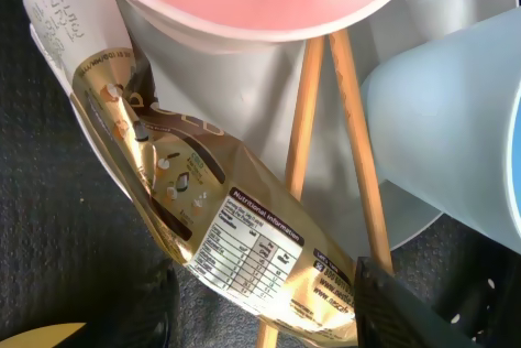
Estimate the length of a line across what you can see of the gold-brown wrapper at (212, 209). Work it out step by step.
Real size ≈ 4.0 cm
Edges: (169, 253), (260, 162)
Apparent size = √((260 - 169)² + (253 - 162)²) = 129 px
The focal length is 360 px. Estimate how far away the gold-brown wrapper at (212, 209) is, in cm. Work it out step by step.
Depth = focal length · real size / apparent size = 360 · 4.0 / 129 = 11.2 cm
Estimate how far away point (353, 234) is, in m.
0.16
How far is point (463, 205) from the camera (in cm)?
10.3
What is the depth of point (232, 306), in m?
0.16
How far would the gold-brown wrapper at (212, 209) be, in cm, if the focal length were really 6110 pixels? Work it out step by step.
Depth = focal length · real size / apparent size = 6110 · 4.0 / 129 = 189.5 cm
